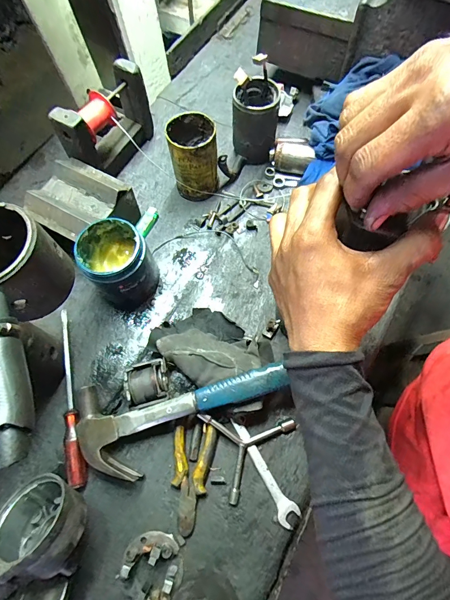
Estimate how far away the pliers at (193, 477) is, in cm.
41.5
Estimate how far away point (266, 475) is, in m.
0.412
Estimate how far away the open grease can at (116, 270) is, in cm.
46.9
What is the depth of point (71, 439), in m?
0.434
